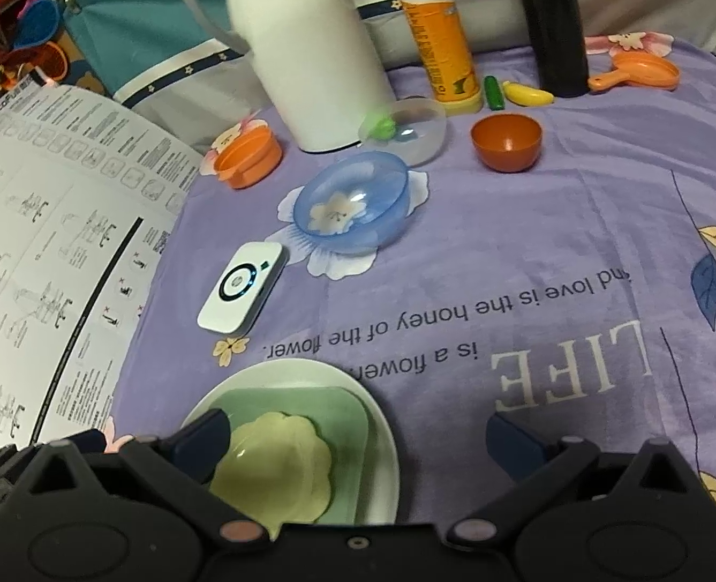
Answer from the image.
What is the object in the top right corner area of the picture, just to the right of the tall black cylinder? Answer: It is a small orange toy pan with a handle.
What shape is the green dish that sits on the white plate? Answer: Square with rounded corners
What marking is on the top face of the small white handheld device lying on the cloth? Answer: It has a black ring marked on its white face.
What is the depth value of the blue bowl at (353,203), in cm? Answer: 38.6 centimeters.
